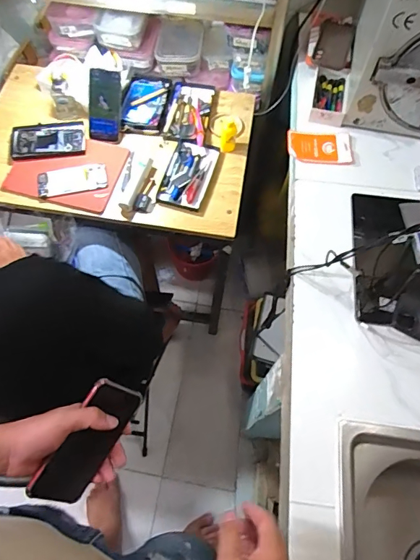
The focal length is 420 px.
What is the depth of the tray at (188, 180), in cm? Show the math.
Opposite edges: (198, 145), (176, 206)
Real size ≈ 14.9 cm
Apparent size = √((198 − 176)² + (206 − 145)²) = 65 px
Distance = focal length × real size / apparent size = 420 × 14.9 / 65 = 96.3 cm
